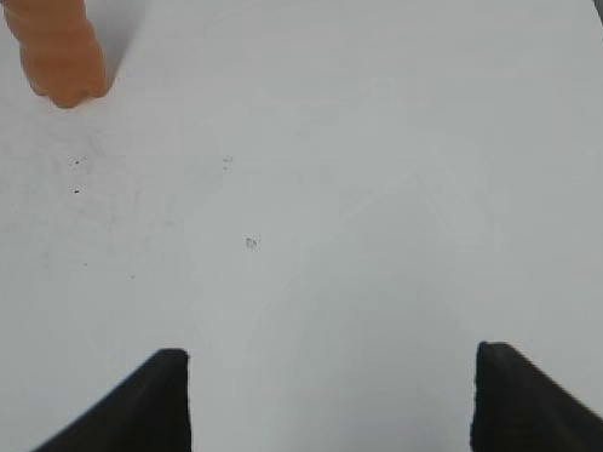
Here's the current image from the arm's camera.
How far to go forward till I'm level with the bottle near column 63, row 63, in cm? Approximately 38.7 cm.
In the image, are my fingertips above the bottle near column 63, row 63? No.
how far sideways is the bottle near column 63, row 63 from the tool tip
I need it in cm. Roughly 20.0 cm left for the bottle near column 63, row 63.
